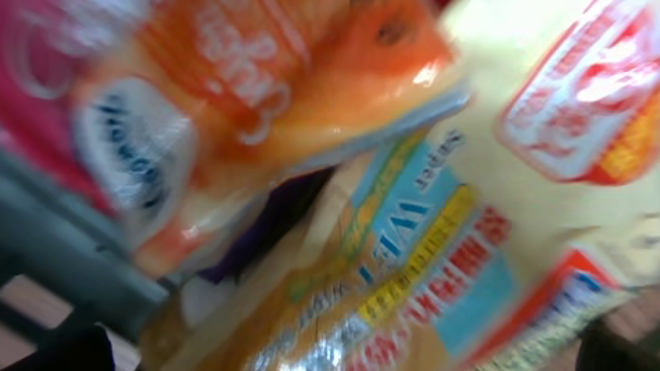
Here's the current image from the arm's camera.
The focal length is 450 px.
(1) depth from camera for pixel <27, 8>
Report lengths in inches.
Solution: Approx. 4 in.
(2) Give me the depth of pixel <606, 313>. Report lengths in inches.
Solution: Approx. 6 in.
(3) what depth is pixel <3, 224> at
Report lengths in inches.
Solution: Approx. 8 in.
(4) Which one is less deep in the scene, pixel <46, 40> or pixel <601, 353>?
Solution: Pixel <601, 353>.
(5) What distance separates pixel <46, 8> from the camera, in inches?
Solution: Approx. 4 in.
